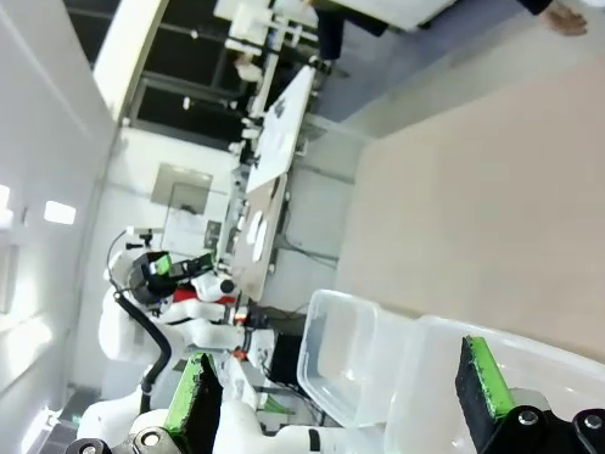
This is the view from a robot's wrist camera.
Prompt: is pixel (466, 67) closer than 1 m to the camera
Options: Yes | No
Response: No

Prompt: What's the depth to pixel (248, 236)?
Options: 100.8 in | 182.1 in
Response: 100.8 in

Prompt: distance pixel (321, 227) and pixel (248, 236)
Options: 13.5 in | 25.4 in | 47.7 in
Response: 25.4 in

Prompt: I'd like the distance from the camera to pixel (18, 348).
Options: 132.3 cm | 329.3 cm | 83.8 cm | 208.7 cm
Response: 329.3 cm

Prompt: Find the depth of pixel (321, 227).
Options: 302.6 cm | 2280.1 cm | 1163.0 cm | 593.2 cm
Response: 302.6 cm

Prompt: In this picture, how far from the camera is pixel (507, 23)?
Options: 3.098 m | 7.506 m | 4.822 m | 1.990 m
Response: 1.990 m

